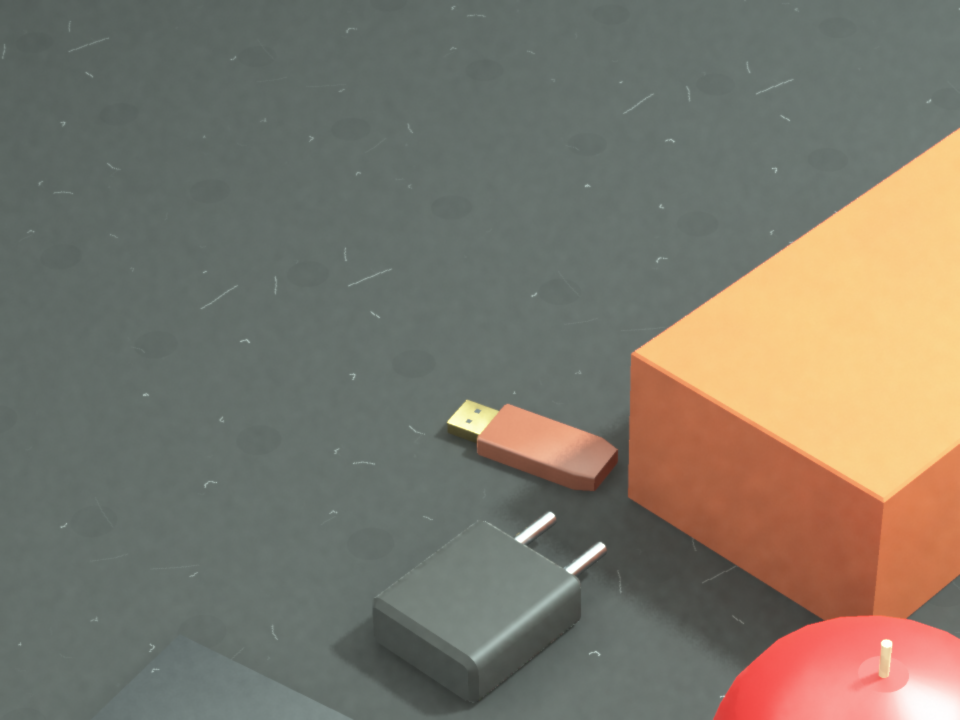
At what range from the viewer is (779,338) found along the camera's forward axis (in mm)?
803

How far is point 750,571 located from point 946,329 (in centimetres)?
8.8

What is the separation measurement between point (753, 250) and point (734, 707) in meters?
0.27

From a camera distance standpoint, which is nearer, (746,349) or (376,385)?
(746,349)

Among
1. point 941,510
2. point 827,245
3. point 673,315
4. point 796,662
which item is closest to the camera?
point 796,662

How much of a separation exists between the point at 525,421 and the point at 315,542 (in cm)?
7.6

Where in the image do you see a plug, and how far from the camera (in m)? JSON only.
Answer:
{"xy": [481, 607], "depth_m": 0.777}

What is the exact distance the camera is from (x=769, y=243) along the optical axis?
3.048 ft

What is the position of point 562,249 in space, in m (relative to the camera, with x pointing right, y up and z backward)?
(0.027, 0.036, -0.929)

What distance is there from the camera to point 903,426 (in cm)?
77.3

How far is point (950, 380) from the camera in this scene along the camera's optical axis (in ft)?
2.58

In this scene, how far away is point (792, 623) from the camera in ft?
2.61

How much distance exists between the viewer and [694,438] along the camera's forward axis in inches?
31.41

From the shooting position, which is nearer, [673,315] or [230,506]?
[230,506]

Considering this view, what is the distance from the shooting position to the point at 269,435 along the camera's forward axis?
0.86m

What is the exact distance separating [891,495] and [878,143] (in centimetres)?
24.5

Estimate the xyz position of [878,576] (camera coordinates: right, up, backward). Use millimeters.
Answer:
(107, -58, -769)

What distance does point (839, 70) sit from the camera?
1.00 metres
